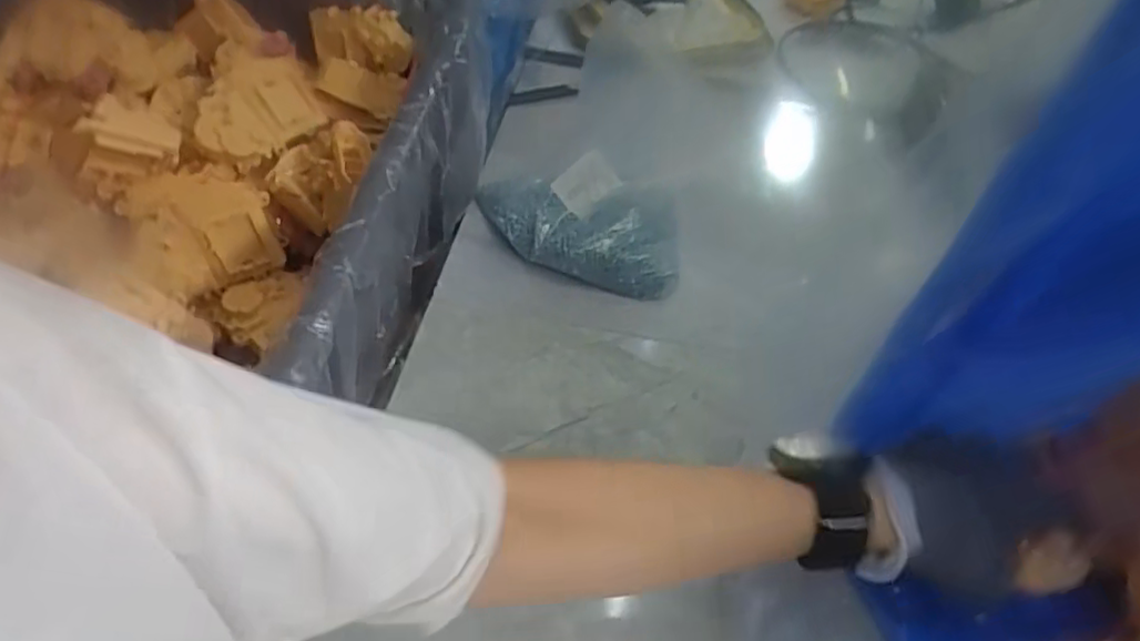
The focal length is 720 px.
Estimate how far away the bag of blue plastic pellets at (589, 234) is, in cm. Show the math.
Edges: (477, 191), (678, 267)
Physical size ≈ 18.1 cm
Size in the image = √((678 − 477)² + (267 − 191)²) = 215 px
Depth = focal length × physical size / size in the image = 720 × 18.1 / 215 = 60.6 cm
